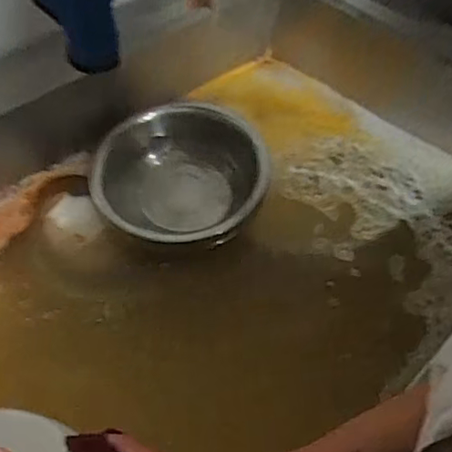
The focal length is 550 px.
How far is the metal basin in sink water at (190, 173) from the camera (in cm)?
83.5
